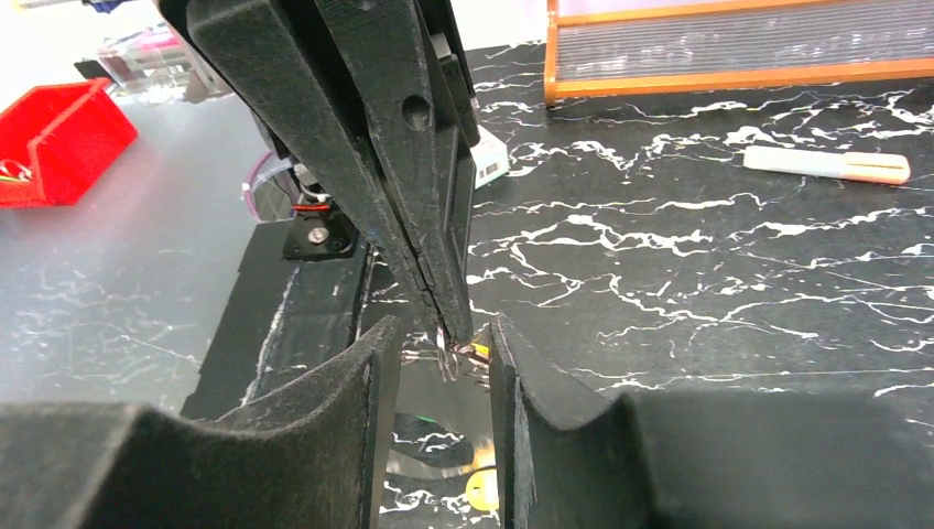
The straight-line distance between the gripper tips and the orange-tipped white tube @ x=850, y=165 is 41.9 centimeters.
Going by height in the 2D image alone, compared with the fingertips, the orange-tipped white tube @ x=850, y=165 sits higher.
